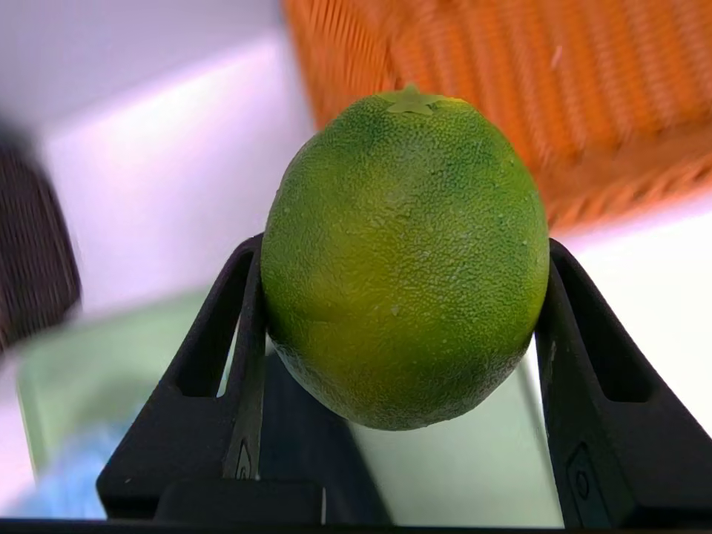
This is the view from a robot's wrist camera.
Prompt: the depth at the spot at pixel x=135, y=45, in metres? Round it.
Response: Approx. 0.33 m

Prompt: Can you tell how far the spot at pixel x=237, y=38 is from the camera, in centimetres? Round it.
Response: Approx. 35 cm

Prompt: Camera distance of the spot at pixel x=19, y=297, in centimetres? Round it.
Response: Approx. 32 cm

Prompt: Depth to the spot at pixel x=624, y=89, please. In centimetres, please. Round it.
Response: Approx. 28 cm

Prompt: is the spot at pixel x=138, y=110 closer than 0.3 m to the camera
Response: No

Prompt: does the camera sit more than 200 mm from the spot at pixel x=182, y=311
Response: Yes

